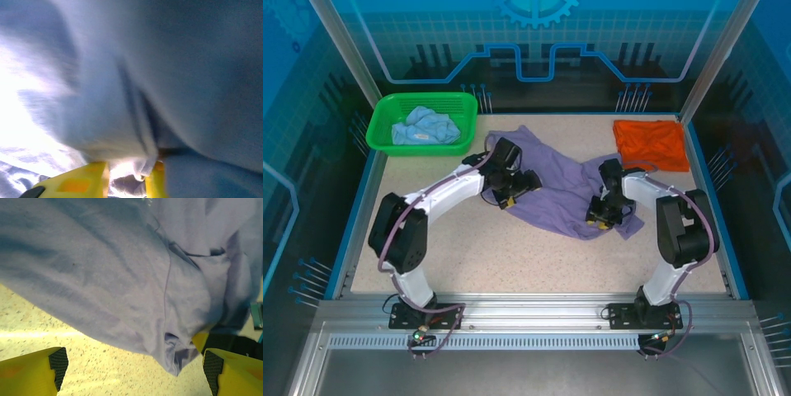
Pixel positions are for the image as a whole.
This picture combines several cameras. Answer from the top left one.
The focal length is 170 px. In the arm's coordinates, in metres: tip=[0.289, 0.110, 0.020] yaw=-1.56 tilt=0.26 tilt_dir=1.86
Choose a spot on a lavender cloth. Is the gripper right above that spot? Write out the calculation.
Lavender cloth: at (126, 172)
Going straight down, the gripper lands at: (126, 168)
Error right in the image ≈ 0.000 m
Error up in the image ≈ -0.001 m
Image right, in the arm's axes = (cos(yaw), sin(yaw)) = (cos(-1.56), sin(-1.56)) = (0.011, -1.000)
Image up, in the arm's axes = (-sin(yaw), cos(yaw)) = (1.000, 0.011)
Move = error right × image right + error up × image up = 0.000 × (0.011, -1.000) + (-0.001) × (1.000, 0.011) = (-0.001, 0.000) m
New position = tip + move = (0.289, 0.110) + (-0.001, 0.000) = (0.288, 0.110) m
Distance to move = √((-0.001)² + 0.000²) = 0.001 m
Lined up (within 0.02 m)? 0.001 < 0.02, so yes
